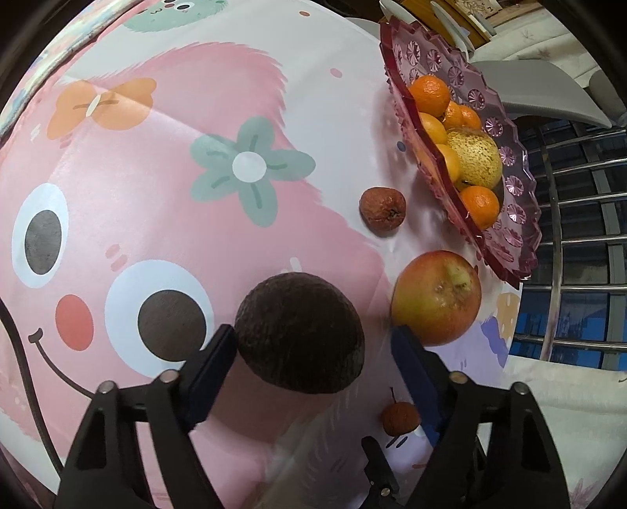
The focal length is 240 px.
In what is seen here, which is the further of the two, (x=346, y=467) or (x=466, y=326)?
(x=346, y=467)

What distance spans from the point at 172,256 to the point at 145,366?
66 millimetres

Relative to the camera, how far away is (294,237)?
0.143 metres

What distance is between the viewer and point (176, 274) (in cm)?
11.6

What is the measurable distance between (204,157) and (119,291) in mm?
91

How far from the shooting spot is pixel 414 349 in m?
0.087

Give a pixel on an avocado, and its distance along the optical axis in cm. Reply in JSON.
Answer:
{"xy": [299, 333], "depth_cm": 8.7}

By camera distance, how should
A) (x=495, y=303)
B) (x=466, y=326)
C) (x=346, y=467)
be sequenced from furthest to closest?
(x=495, y=303) → (x=346, y=467) → (x=466, y=326)

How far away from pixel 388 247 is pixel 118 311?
0.597 feet

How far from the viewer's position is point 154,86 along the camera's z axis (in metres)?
0.105

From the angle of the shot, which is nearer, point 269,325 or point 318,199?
point 269,325

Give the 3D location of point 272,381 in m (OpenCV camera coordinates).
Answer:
(-0.017, 0.050, 0.095)

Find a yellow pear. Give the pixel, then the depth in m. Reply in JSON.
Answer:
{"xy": [475, 162], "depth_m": 0.145}

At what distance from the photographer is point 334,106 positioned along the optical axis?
15.9 cm

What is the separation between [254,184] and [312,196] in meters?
0.037

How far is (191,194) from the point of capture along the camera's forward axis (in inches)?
4.71

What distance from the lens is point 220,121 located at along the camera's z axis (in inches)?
4.95

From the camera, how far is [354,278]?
0.159m

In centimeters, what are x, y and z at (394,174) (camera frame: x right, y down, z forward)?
(6.6, -7.3, 17.8)
